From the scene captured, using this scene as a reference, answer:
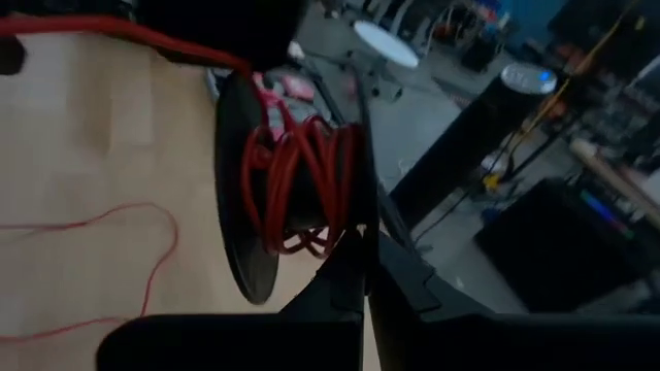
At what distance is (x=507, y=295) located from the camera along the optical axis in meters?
1.86

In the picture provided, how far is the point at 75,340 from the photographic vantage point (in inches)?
9.35

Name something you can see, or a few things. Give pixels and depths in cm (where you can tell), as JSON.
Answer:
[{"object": "red wire", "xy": [300, 175]}, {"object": "black spool", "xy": [238, 208], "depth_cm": 10.5}]

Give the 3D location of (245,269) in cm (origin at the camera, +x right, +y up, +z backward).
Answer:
(-2.8, -2.7, -10.8)

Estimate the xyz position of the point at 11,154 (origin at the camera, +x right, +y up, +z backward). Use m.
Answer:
(-0.298, 0.031, -0.308)

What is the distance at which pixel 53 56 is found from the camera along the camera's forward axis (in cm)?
41.5

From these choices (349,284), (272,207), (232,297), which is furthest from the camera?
(232,297)

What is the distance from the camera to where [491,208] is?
7.756ft

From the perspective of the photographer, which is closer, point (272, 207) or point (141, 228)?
point (272, 207)

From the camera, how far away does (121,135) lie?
381 millimetres

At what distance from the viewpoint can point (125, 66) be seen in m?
0.47

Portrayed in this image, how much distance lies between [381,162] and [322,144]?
7.090 feet

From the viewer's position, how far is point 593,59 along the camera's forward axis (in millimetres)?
1994

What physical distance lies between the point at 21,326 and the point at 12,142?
0.19m

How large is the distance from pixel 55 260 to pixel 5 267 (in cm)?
2.8

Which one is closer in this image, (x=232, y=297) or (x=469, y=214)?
(x=232, y=297)

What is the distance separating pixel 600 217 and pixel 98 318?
6.937 feet

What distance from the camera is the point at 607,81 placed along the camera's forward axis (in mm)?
1959
